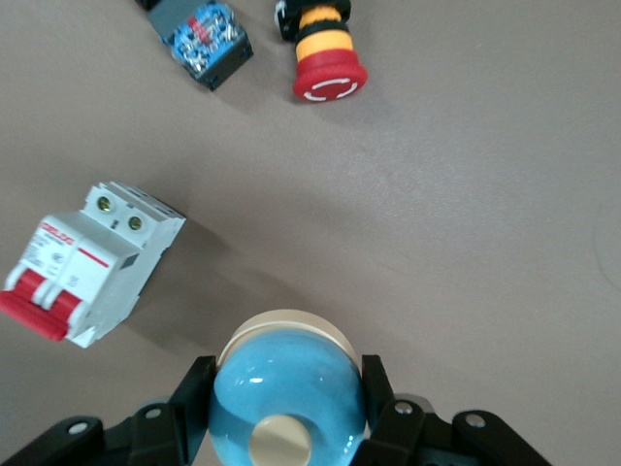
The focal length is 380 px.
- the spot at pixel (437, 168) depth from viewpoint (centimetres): 21.4
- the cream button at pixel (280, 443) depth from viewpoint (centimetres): 11.7
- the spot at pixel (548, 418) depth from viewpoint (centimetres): 23.1
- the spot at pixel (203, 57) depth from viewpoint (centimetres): 18.2
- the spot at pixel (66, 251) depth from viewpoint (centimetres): 15.9
